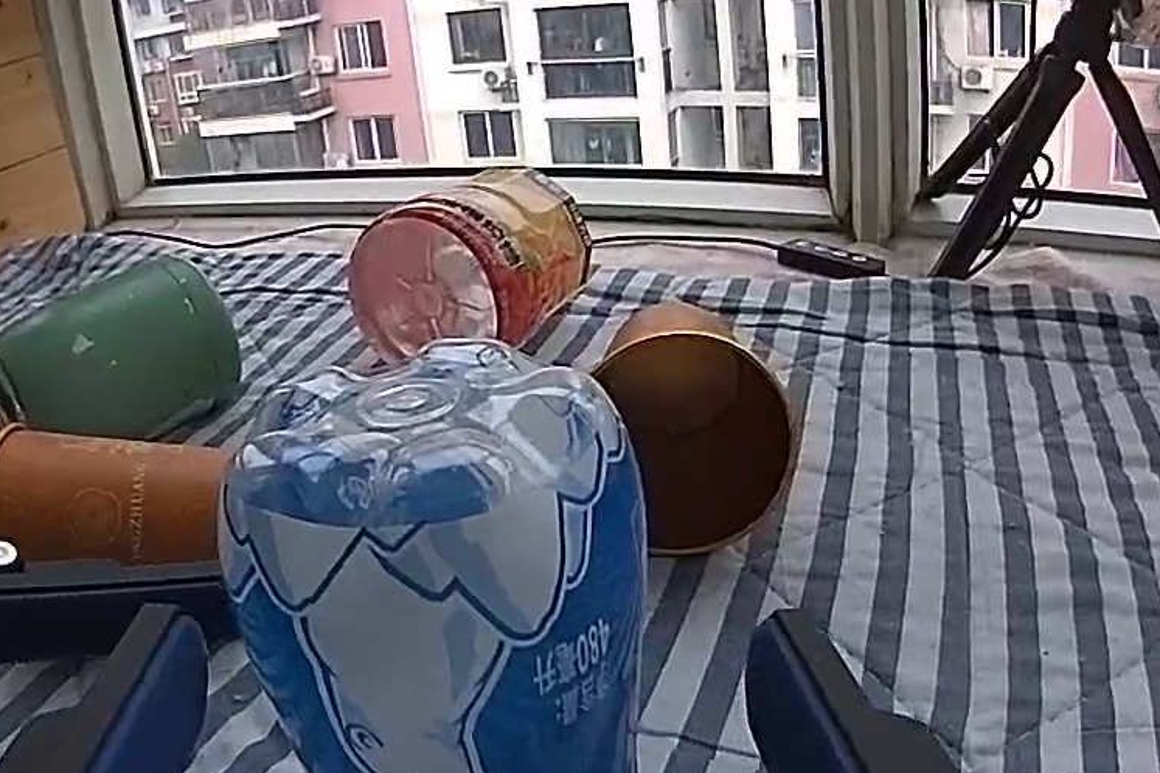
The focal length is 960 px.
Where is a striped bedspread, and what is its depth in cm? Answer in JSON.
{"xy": [1089, 533], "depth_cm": 27.2}
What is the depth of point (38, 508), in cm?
26.7
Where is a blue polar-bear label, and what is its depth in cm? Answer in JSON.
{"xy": [454, 612], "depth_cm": 12.2}
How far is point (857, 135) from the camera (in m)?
0.566
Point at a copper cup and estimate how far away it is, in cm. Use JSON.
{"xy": [694, 427], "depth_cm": 31.8}
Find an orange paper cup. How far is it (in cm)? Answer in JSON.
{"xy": [95, 502], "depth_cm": 27.2}
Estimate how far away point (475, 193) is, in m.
0.437
